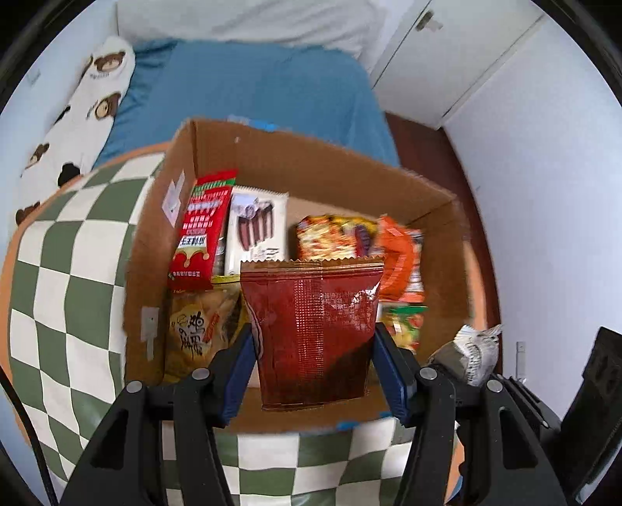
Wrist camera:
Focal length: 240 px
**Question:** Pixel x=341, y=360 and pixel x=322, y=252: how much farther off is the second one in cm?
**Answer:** 13.3 centimetres

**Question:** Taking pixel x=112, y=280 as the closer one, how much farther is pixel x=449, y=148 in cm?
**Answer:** 135.4 centimetres

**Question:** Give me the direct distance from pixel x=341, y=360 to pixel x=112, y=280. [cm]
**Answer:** 23.4 centimetres

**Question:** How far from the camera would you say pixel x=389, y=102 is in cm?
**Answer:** 138.3 centimetres

